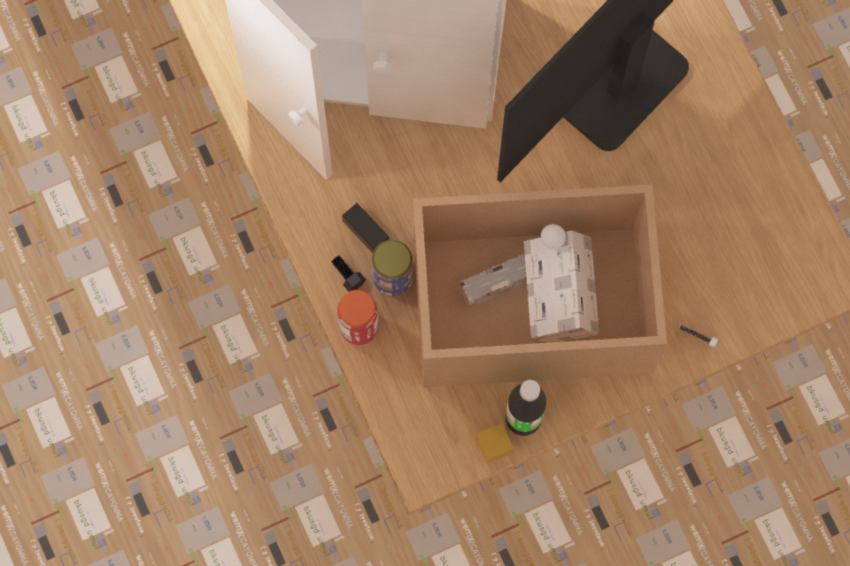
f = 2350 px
Could you tell me how far apart the can at pixel (392, 267) and the jar at pixel (358, 317) really are? Give it in m. A rough figure will do. Answer: 0.1
what is distance of the can at pixel (392, 267) to the camera
Give it in m. A rough figure will do. Answer: 3.8
Need depth of the jar at pixel (358, 317) from the camera. Give it in m. A rough figure will do. Answer: 3.8
distance camera the cube at pixel (494, 443)
Give it in m. A rough figure will do. Answer: 3.8
For my depth test, please say which of the spot at pixel (279, 294) and the box at pixel (561, 289) is the farther object. Answer: spot at pixel (279, 294)
